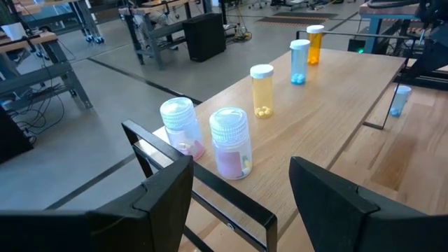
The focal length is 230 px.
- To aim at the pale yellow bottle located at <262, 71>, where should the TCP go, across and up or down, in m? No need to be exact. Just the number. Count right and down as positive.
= 0.03, -0.03
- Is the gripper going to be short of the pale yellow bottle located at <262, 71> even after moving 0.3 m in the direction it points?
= Nope
